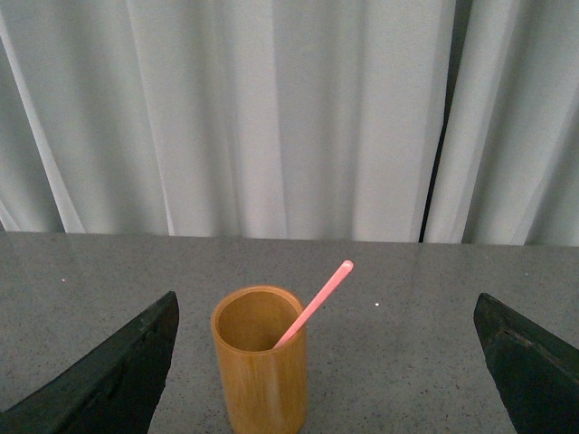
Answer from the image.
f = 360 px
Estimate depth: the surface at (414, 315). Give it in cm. Approximately 48.3 cm.
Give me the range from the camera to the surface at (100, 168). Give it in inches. About 24.5 in from the camera.
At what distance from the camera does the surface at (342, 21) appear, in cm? It's 48.8 cm away.
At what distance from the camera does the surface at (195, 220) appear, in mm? I'd say 654 mm.
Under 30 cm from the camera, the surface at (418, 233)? no
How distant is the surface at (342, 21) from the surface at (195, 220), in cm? I get 40.0 cm.
